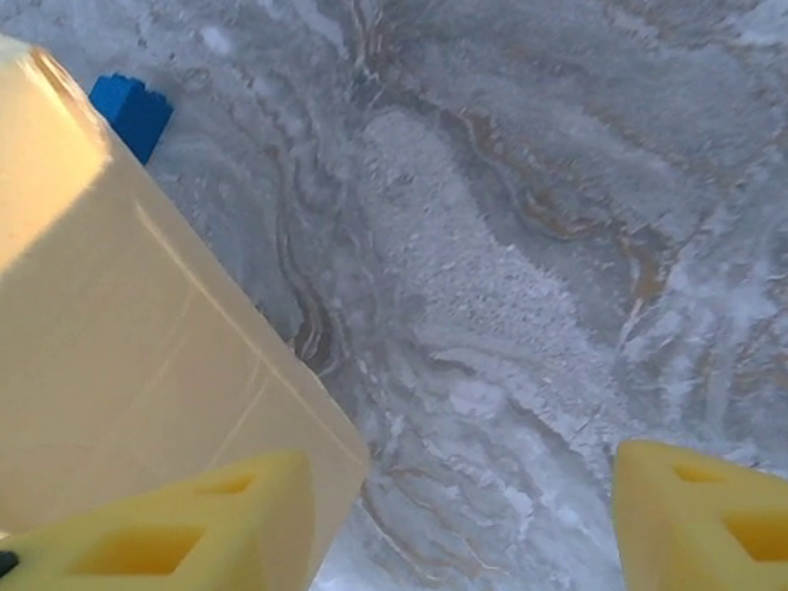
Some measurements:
[INFO] forward gap from the gripper tips along the gripper's pointing direction to the paper box at (56, 307): 3.0 centimetres
[INFO] the paper box at (56, 307) L-R distance from jaws: left: 7.1 centimetres
[INFO] end effector lateral offset to the blue cube at (130, 114): left: 18.4 centimetres
[INFO] the blue cube at (130, 114) range from camera: 38.1 centimetres
[INFO] gripper line to the paper box at (56, 307), vertical (wrist cam): up: 0.8 centimetres
